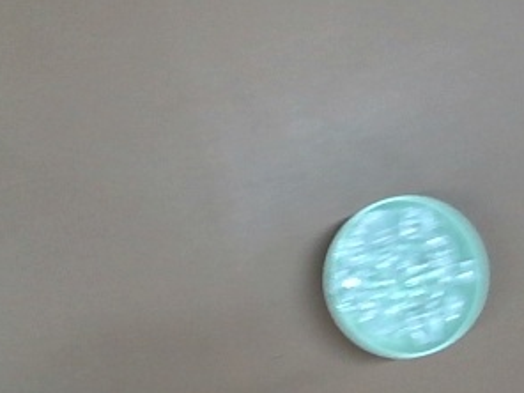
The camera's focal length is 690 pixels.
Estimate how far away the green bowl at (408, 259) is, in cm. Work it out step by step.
True size ≈ 14.1 cm
Edges: (332, 314), (480, 240)
Size in pixels = √((480 − 332)² + (314 − 240)²) = 165 px
Distance from the camera = focal length × true size ÷ size in pixels = 690 × 14.1 ÷ 165 = 59.0 cm
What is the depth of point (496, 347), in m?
0.630
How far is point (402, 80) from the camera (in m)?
0.632
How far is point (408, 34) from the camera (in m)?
0.634
